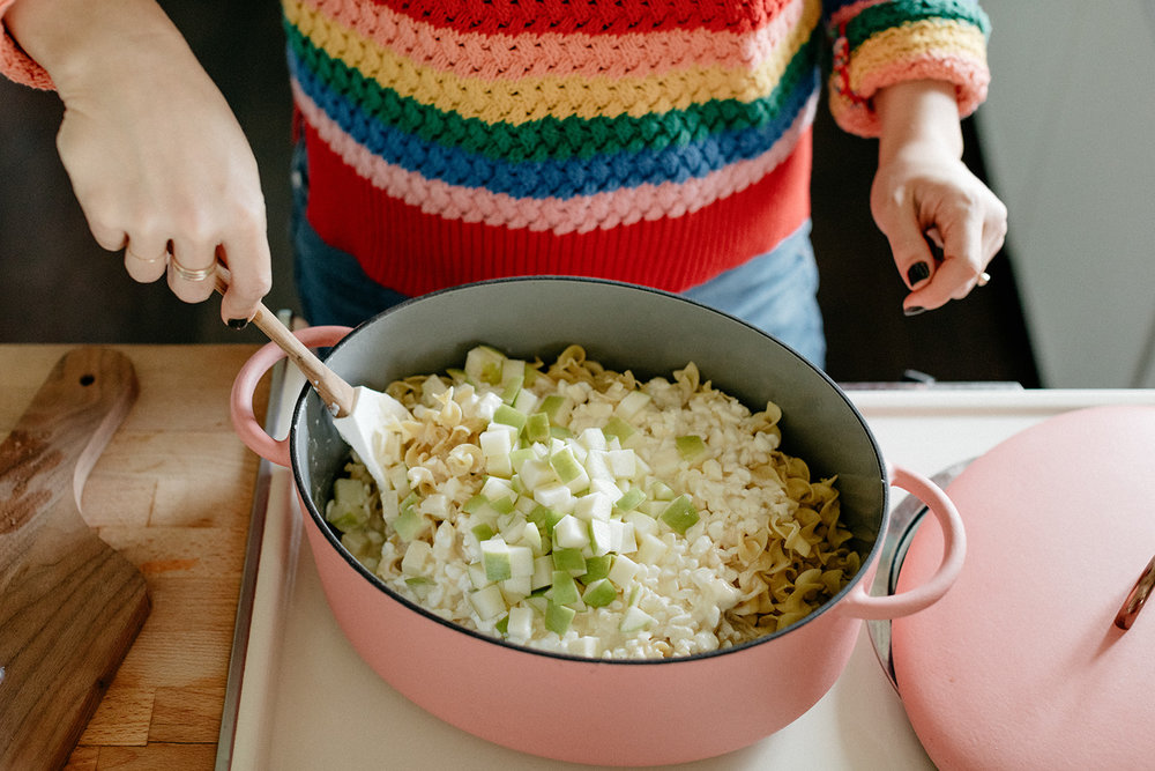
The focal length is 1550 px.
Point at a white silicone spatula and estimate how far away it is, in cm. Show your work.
Position in the image: (336, 393)
Edge pixels: (218, 266), (387, 488)
Size in the image = √((387 - 218)² + (488 - 266)²) = 279 px
Actual size ≈ 15.0 cm
Depth = focal length × actual size / size in the image = 1550 × 15.0 / 279 = 83.3 cm
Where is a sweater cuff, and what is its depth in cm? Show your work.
Position in the image: (906, 65)
Edge pixels: (829, 87), (985, 47)
Size in the image = √((985 - 829)² + (87 - 47)²) = 161 px
Actual size ≈ 9.8 cm
Depth = focal length × actual size / size in the image = 1550 × 9.8 / 161 = 94.3 cm
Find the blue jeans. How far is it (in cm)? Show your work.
Position in the image: (731, 294)
Edge pixels: (297, 266), (814, 298)
Size in the image = √((814 - 297)² + (298 - 266)²) = 518 px
Actual size ≈ 35.8 cm
Depth = focal length × actual size / size in the image = 1550 × 35.8 / 518 = 107.1 cm
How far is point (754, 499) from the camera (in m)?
0.85
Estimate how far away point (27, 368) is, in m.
0.97
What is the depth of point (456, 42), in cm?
88.9
